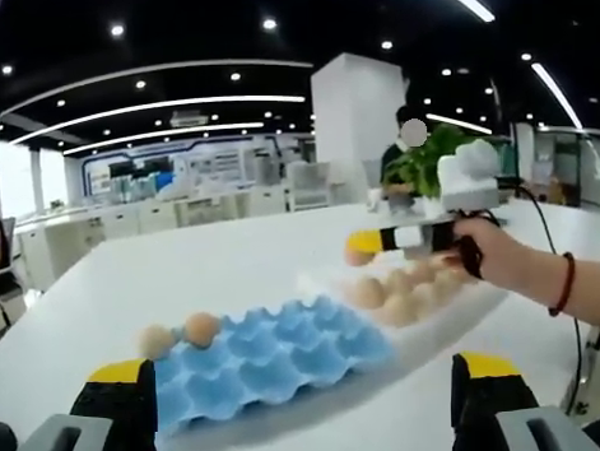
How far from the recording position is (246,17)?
8.046 feet

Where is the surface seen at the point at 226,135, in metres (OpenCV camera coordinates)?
(-1.642, -2.012, 5.675)

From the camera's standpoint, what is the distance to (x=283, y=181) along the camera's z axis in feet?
11.71

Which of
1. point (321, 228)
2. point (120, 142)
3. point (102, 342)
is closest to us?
point (102, 342)

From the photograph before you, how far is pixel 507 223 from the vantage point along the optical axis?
2.544ft

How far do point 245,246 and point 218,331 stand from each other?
18.96 inches

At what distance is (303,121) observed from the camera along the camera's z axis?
5.58 metres

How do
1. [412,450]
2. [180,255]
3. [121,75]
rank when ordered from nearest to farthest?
1. [412,450]
2. [180,255]
3. [121,75]

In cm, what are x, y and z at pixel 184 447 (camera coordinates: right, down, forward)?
(-9.1, 17.3, 14.3)

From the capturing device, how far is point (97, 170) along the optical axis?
16.765 ft

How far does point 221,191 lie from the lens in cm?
308.2

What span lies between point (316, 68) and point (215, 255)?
4154mm

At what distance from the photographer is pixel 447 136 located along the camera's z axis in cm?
73.4

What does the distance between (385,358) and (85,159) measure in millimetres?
7249

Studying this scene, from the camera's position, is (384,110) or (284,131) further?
(284,131)

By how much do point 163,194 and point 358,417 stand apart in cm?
285.9

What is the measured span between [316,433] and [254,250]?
0.54m

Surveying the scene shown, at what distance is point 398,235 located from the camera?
0.28 metres

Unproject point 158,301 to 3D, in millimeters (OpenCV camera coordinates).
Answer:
(-244, 129, 409)

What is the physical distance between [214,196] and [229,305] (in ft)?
8.85

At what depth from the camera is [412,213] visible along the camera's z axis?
3.411 feet

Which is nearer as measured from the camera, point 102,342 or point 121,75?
point 102,342

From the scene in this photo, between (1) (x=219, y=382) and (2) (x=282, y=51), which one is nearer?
(1) (x=219, y=382)
